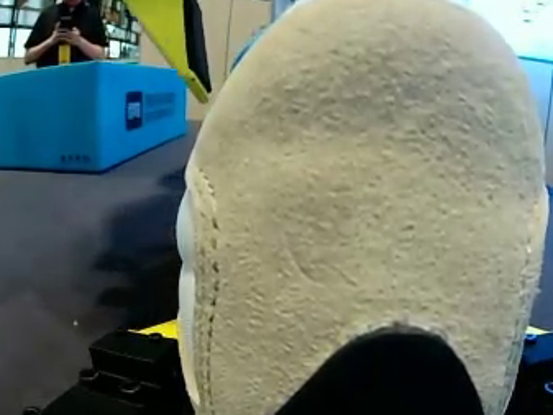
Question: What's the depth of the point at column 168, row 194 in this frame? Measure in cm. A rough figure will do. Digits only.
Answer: 34

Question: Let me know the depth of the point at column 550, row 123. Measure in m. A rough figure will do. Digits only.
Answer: 1.82

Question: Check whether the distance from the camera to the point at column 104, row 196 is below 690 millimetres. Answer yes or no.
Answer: yes

